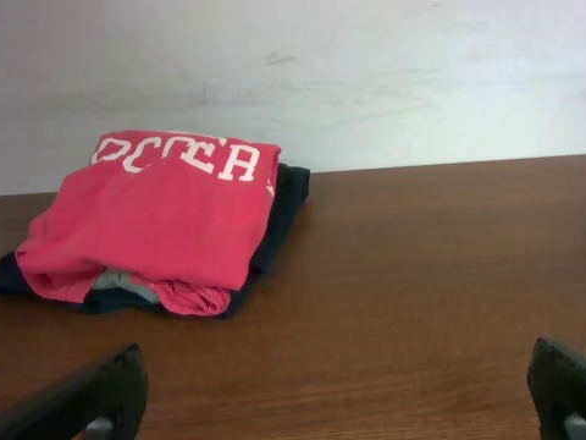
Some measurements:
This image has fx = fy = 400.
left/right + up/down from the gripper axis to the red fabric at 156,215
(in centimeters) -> Left by 15.9 cm, then down by 7.5 cm.
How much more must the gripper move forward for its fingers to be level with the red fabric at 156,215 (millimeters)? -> 239 mm.
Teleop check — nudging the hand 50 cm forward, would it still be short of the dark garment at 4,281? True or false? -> False.
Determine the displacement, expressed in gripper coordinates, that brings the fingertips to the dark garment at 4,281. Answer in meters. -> Left by 0.331 m, then down by 0.152 m, then forward by 0.249 m.
